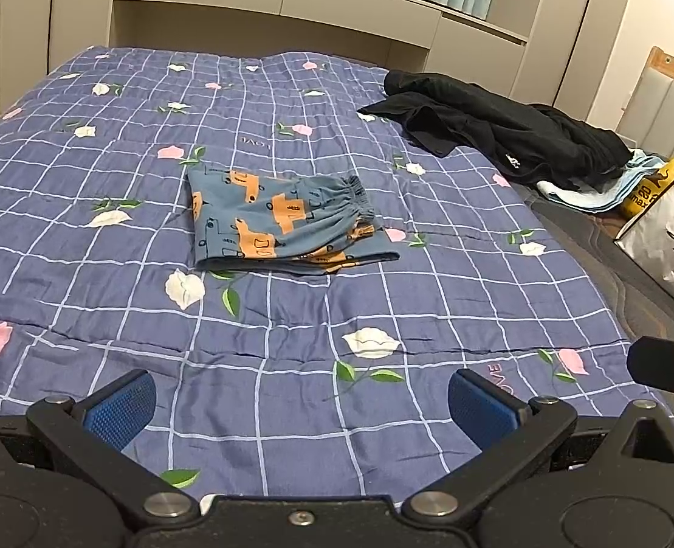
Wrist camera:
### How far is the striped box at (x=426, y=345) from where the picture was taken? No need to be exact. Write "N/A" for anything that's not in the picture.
N/A

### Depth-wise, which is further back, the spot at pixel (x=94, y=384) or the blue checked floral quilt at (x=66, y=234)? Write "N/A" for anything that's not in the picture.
the blue checked floral quilt at (x=66, y=234)

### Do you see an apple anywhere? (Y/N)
N

